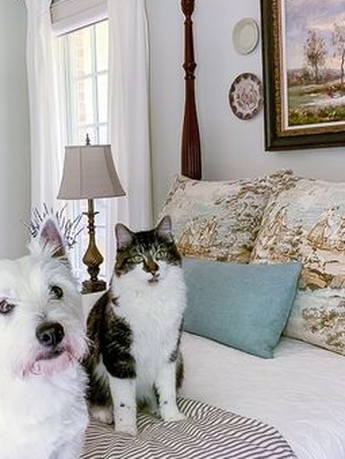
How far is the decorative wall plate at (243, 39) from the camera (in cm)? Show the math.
Edges: (245, 18), (245, 55)
Real size ≈ 16.9 cm
Size in the image = 55 - 18 = 37 px
Focal length ≈ 610 px
Depth = focal length · real size / size in the image = 610 · 16.9 / 37 = 278.6 cm
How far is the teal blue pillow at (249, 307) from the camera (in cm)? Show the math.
Edges: (186, 307), (292, 307)
Real size ≈ 31.3 cm
Size in the image = 292 - 186 = 106 px
Depth = focal length · real size / size in the image = 610 · 31.3 / 106 = 180.1 cm
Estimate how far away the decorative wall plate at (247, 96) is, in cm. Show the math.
Edges: (245, 72), (245, 121)
Real size ≈ 22.1 cm
Size in the image = 121 - 72 = 49 px
Depth = focal length · real size / size in the image = 610 · 22.1 / 49 = 275.1 cm
